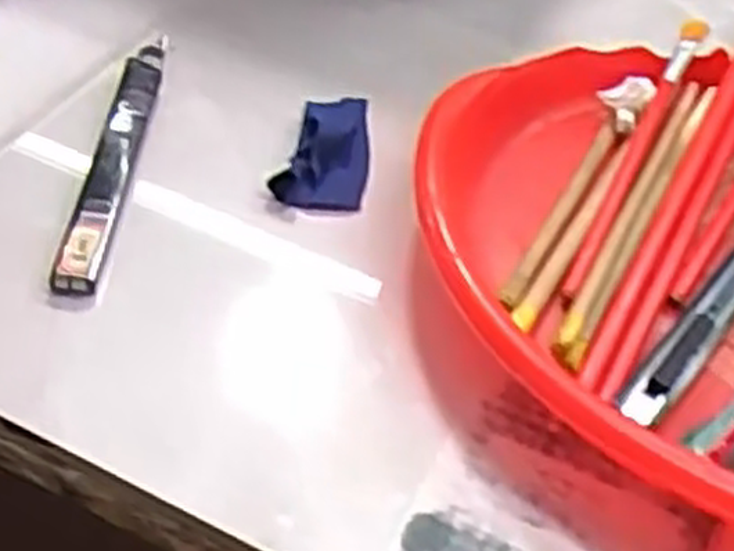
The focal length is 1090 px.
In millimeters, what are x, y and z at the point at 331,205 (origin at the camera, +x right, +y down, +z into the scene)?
(-13, -25, 395)

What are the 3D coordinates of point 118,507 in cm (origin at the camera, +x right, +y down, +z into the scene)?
(-7.2, 6.7, 31.4)

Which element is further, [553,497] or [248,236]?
[248,236]

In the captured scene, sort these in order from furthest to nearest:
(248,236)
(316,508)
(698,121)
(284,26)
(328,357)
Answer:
(284,26) → (698,121) → (248,236) → (328,357) → (316,508)

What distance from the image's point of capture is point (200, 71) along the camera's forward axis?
43.8 cm

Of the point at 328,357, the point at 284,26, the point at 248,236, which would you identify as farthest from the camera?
the point at 284,26

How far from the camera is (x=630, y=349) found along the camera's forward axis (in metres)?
0.350

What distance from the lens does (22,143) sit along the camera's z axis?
397 mm

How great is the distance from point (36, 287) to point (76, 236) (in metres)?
0.024

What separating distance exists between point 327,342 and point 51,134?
142 millimetres

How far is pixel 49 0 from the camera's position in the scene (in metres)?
0.465

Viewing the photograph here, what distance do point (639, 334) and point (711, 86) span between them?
5.79 inches

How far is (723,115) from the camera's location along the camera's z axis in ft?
1.418

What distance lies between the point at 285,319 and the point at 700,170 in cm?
17.0

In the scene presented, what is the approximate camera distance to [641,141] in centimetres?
41.9

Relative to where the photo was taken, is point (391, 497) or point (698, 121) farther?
point (698, 121)

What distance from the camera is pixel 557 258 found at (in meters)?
0.372

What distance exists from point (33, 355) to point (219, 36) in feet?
0.634

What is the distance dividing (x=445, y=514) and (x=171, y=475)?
0.254 feet

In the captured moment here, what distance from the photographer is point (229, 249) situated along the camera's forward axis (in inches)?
14.66

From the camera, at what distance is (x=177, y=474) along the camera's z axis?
306 millimetres

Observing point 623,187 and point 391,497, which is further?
point 623,187

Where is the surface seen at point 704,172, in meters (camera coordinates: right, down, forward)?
(0.126, -0.039, 0.408)
